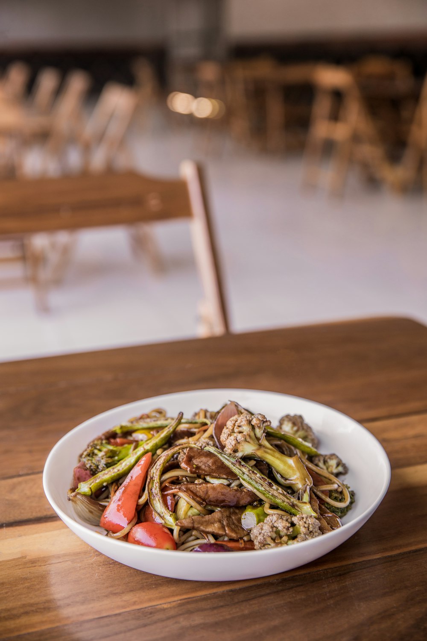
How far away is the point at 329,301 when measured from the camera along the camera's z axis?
8.75ft

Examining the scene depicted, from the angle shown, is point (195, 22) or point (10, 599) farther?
point (195, 22)

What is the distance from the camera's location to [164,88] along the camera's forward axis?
426 inches

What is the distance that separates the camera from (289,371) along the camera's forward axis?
76 cm

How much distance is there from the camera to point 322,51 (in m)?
8.44

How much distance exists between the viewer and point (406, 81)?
4.96 meters

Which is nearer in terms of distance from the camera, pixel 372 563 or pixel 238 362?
pixel 372 563

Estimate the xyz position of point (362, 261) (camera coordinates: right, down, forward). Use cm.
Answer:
(73, -29, 316)

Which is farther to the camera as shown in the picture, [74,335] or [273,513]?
[74,335]

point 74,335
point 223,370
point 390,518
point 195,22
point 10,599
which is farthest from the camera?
point 195,22

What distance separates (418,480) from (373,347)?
11.5 inches

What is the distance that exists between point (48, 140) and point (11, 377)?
4.31 metres

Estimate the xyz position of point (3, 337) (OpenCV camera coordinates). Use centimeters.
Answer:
(-77, 6, 235)

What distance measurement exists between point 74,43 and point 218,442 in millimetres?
11750

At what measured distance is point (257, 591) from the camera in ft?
1.42

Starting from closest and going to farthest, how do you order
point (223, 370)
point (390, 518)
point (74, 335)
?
point (390, 518) → point (223, 370) → point (74, 335)

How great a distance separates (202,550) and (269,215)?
367 centimetres

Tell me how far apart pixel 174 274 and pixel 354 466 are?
252 centimetres

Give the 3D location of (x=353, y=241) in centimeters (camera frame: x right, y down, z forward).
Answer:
(76, -43, 347)

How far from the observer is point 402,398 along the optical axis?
70 cm

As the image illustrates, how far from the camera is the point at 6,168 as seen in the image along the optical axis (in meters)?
3.21

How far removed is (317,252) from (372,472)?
9.38ft

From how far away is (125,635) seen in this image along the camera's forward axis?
396 millimetres
